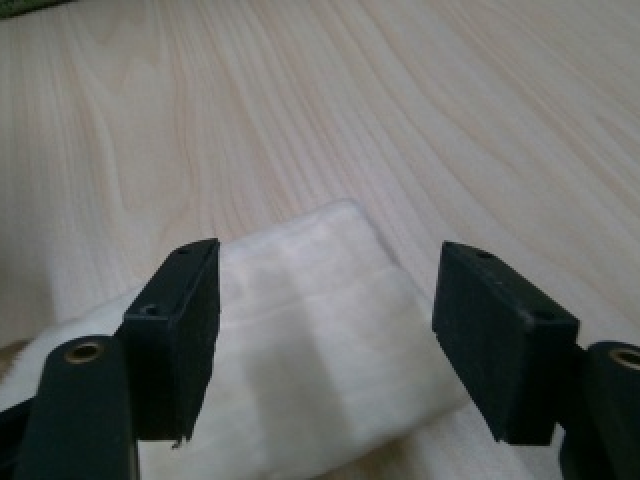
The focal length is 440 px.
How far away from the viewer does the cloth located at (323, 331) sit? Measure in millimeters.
around 139 millimeters
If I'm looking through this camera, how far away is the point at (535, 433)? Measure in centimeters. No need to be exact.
around 7 centimeters
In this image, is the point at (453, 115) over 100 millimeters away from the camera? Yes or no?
yes
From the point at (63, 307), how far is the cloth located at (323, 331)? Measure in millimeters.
around 89 millimeters
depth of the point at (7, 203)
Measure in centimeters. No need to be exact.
around 17 centimeters
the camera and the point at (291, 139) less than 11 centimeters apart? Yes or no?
no
